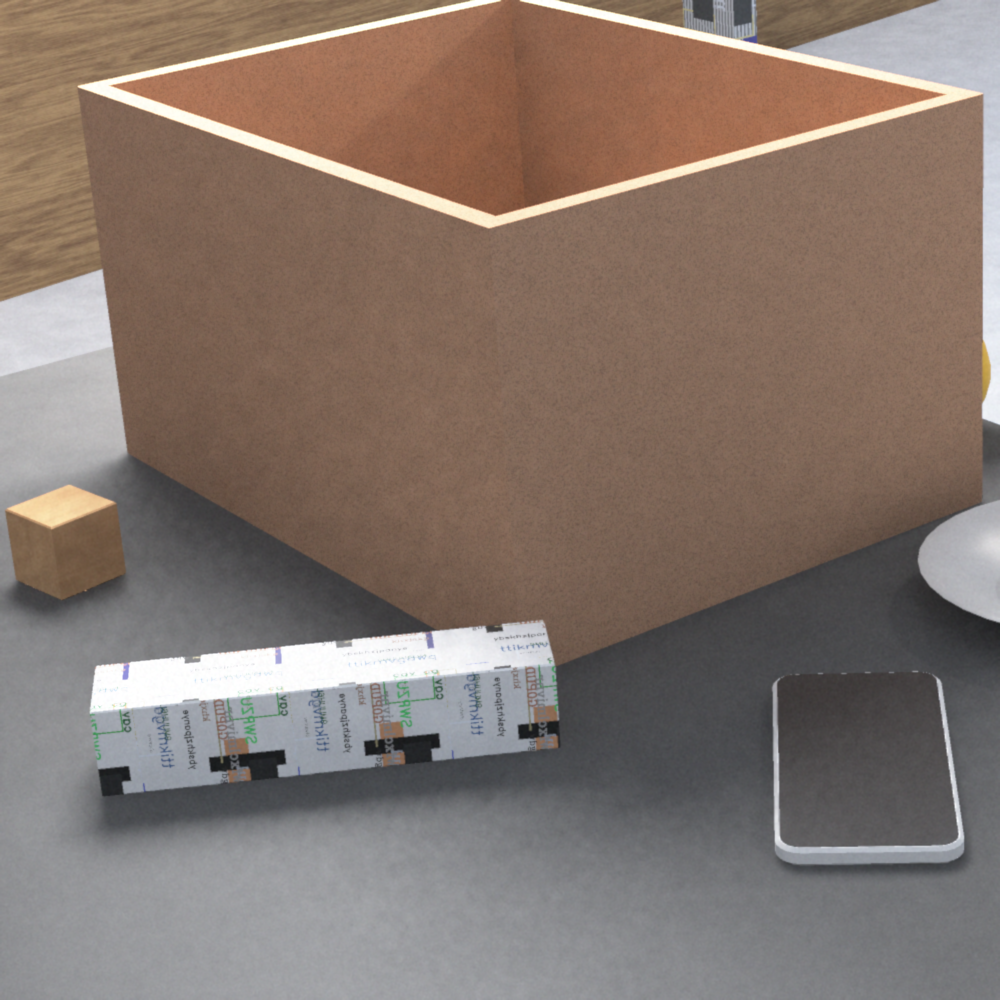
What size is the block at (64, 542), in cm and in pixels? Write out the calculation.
Physical size ~ 5.8 cm
Opposite edges: (11, 551), (120, 533)
Apparent size = sqrt((120 - 11)**2 + (551 - 533)**2) = 110 px
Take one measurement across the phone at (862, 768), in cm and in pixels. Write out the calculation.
Physical size ~ 7.5 cm
Opposite edges: (774, 769), (953, 767)
Apparent size = sqrt((953 - 774)**2 + (769 - 767)**2) = 179 px
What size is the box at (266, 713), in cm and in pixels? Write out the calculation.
Physical size ~ 20.2 cm
Opposite edges: (93, 732), (555, 682)
Apparent size = sqrt((555 - 93)**2 + (732 - 682)**2) = 465 px
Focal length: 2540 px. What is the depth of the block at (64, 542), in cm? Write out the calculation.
Depth = focal length * physical size / apparent size = 2540 * 5.8 / 110 = 133.9 cm
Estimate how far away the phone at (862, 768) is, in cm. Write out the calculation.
Depth = focal length * physical size / apparent size = 2540 * 7.5 / 179 = 106.4 cm
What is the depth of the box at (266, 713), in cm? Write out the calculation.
Depth = focal length * physical size / apparent size = 2540 * 20.2 / 465 = 110.3 cm
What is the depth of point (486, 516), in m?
1.178
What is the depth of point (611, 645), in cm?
121.8
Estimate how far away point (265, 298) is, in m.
1.299
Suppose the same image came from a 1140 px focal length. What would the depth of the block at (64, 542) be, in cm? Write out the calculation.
Depth = focal length * physical size / apparent size = 1140 * 5.8 / 110 = 60.1 cm
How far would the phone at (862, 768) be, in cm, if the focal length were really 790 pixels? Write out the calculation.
Depth = focal length * physical size / apparent size = 790 * 7.5 / 179 = 33.1 cm
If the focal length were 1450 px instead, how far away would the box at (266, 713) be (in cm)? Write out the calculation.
Depth = focal length * physical size / apparent size = 1450 * 20.2 / 465 = 63.0 cm
